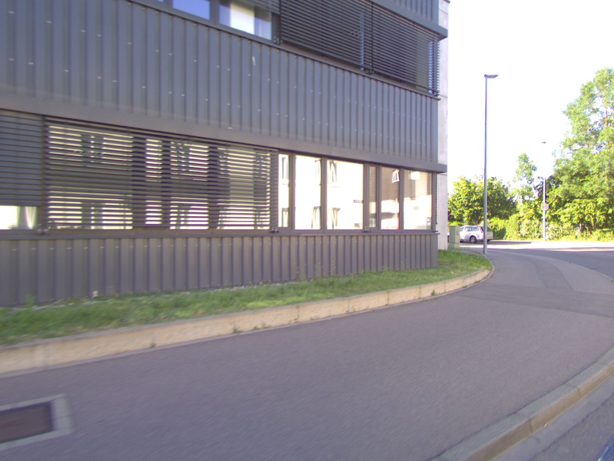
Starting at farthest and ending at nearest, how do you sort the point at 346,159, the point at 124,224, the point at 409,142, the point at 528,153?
the point at 528,153 → the point at 409,142 → the point at 346,159 → the point at 124,224

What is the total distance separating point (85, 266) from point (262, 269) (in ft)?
9.71

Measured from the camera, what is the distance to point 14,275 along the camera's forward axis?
5.47 meters

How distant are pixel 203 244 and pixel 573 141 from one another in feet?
125

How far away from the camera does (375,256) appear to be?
9394mm

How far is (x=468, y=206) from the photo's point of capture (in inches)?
1603

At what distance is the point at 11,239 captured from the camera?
5397 millimetres

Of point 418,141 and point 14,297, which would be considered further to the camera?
point 418,141

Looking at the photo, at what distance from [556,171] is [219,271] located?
3603 centimetres

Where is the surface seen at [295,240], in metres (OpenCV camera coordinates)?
(-0.23, 0.19, 8.08)

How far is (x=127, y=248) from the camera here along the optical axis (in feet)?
20.6

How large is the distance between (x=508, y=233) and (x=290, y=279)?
36.2 meters

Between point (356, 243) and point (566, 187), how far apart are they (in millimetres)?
32065

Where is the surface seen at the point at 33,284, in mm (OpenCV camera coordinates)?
(-3746, 715, 5575)

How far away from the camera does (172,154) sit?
6.80 m

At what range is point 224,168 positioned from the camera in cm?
706

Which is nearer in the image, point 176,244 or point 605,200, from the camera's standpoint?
point 176,244

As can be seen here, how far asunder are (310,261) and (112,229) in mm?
3739

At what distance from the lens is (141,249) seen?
253 inches

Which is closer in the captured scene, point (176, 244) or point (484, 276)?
point (176, 244)

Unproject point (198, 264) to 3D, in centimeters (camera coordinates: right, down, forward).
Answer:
(-187, 55, 693)

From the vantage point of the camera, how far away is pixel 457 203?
4067cm

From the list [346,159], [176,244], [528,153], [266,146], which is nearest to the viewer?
[176,244]
